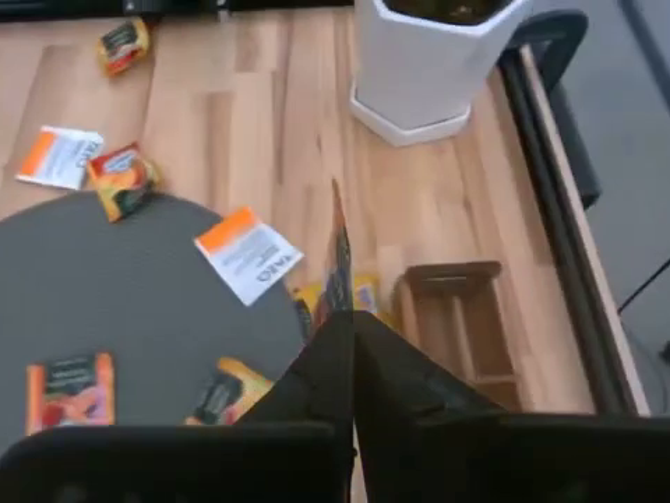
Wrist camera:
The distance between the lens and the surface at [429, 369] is 0.08 m.
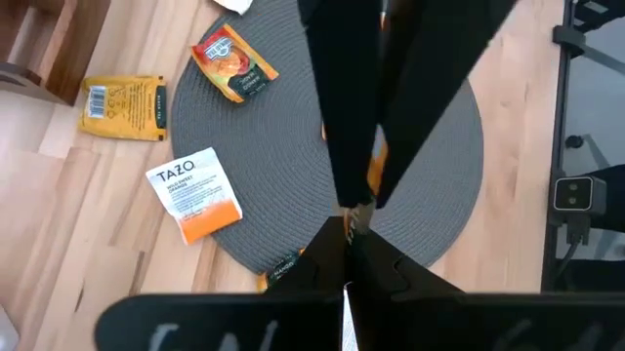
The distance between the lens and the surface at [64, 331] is 0.27 m.
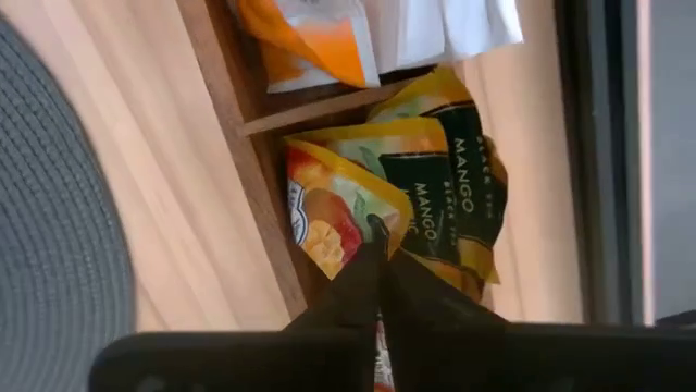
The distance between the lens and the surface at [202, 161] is 0.16 m.
